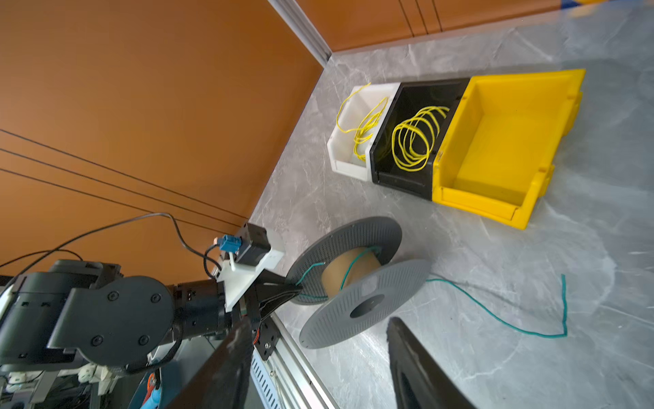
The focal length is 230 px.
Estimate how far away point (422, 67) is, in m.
0.519
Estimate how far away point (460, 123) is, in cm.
34.7
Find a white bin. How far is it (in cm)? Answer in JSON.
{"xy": [348, 165], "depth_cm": 50.6}
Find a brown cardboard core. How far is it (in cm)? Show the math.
Position in the image: (341, 260)
Edge pixels: (323, 284), (373, 252)
Size in the image = sqrt((373 - 323)^2 + (284 - 252)^2) = 59 px
Physical size: about 8.2 cm
Distance = focal length * physical size / size in the image = 230 * 8.2 / 59 = 32.0 cm
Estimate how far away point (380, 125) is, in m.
0.436
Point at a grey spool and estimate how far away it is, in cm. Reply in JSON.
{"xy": [369, 300], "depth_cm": 30.0}
